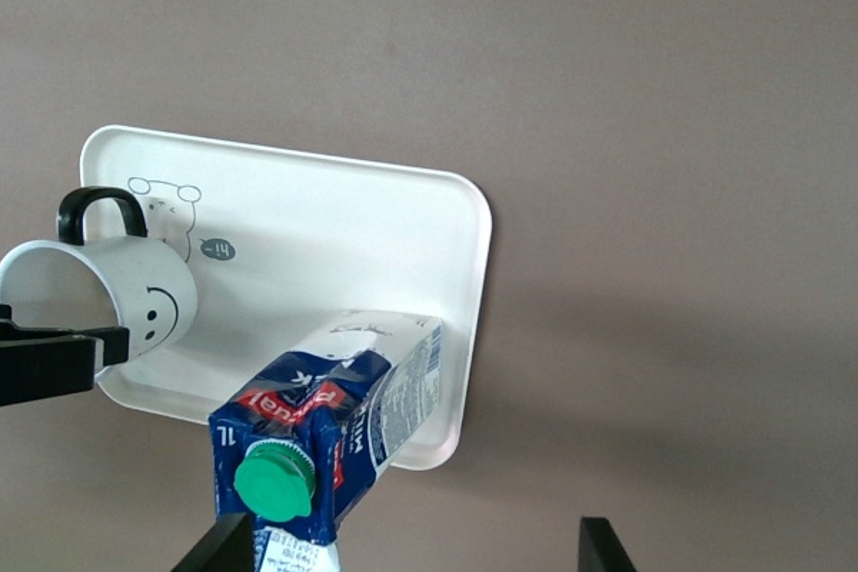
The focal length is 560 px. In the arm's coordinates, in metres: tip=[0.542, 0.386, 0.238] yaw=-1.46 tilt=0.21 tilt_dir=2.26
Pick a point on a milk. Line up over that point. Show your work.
Milk: pixel (329, 422)
Where the gripper would land: (500, 335)
Error right in the picture ≈ -0.056 m
Error up in the picture ≈ 0.005 m, after correcting for the viewing angle (in raw pixels, the point is below the landing spot)
Picture right, in the arm's axes = (cos(yaw), sin(yaw)) = (cos(-1.46), sin(-1.46)) = (0.111, -0.994)
Picture up, in the arm's axes = (-sin(yaw), cos(yaw)) = (0.994, 0.111)
Move = error right × picture right + error up × picture up = -0.056 × (0.111, -0.994) + 0.005 × (0.994, 0.111) = (-0.001, 0.056) m
New position = tip + move = (0.542, 0.386) + (-0.001, 0.056) = (0.541, 0.442) m
Length of the move = √((-0.001)² + 0.056²) = 0.056 m
Lined up before moving (within 0.02 m)? 0.056 ≥ 0.02, so no
